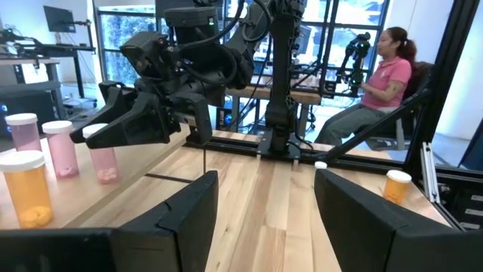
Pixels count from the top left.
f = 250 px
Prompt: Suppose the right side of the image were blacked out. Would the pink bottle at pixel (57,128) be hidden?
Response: no

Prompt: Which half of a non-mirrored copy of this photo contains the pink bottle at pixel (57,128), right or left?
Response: left

